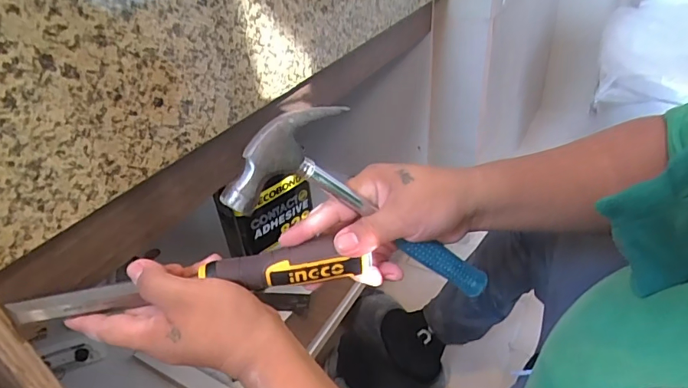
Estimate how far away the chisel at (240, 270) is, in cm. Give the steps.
Edges: (4, 306), (372, 266)
Real size ≈ 28.4 cm
Size in pixels = √((372 - 4)² + (306 - 266)²) = 370 px
Focal length ≈ 450 px
Depth = focal length · real size / size in pixels = 450 · 28.4 / 370 = 34.5 cm
